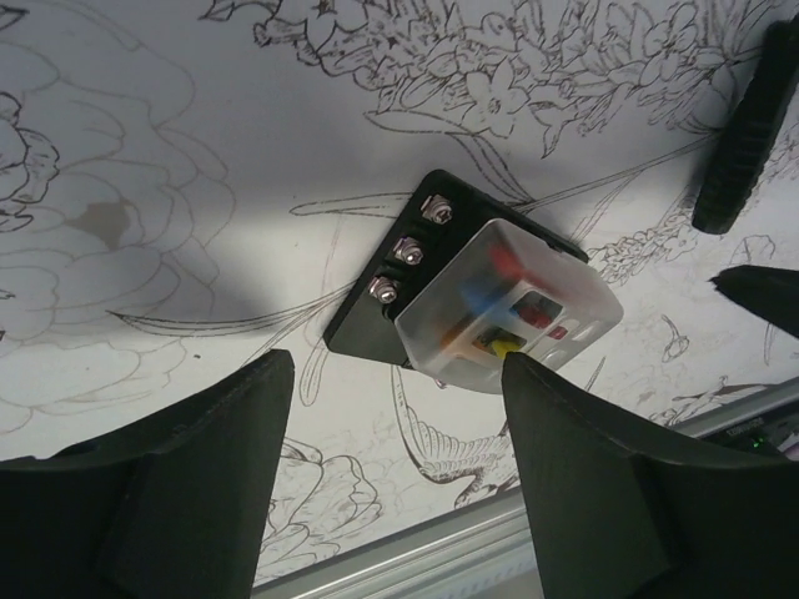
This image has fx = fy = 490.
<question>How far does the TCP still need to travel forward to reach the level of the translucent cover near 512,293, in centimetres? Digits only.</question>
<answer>0.9</answer>
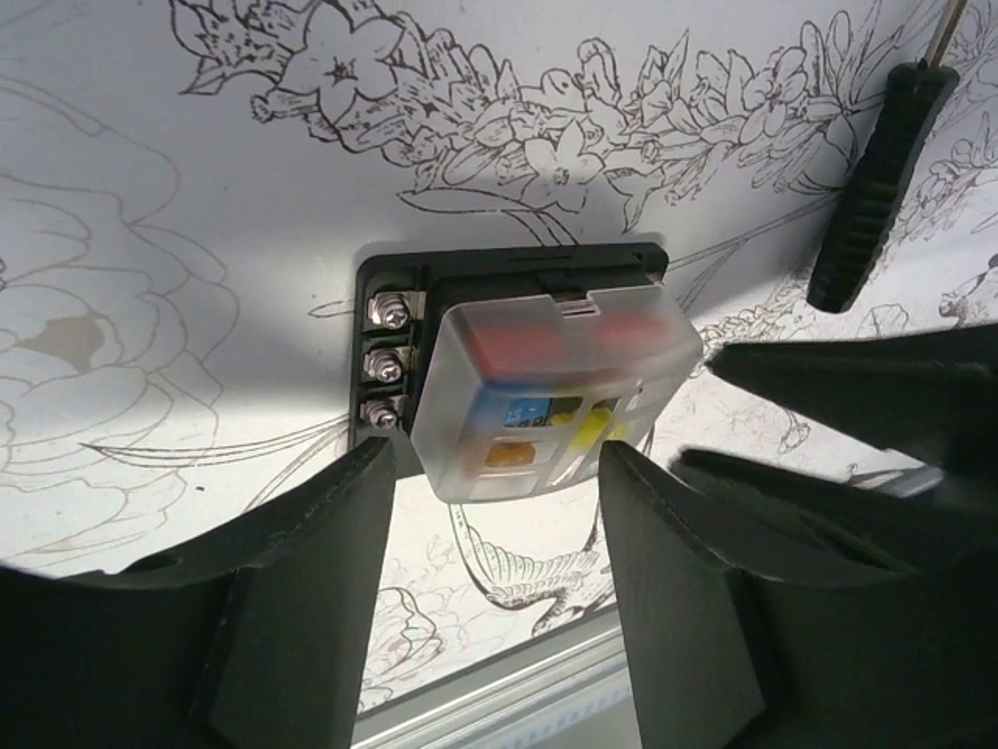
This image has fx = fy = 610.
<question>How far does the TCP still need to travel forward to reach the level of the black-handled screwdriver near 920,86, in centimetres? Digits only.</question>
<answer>7.8</answer>
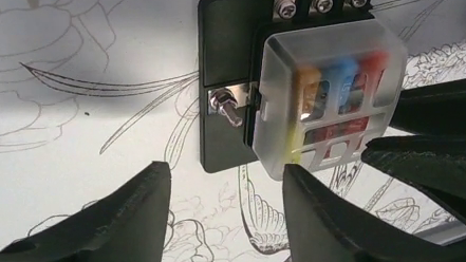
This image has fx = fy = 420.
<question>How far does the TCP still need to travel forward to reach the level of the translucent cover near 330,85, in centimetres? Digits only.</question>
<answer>2.1</answer>
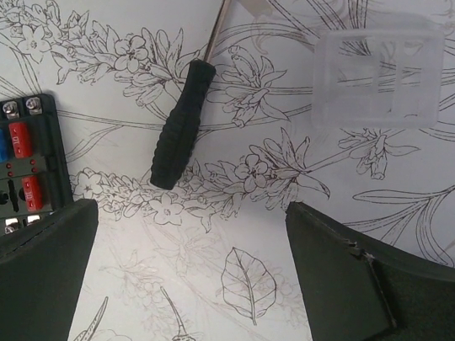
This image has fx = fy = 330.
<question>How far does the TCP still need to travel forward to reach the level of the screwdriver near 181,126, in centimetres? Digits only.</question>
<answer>5.2</answer>
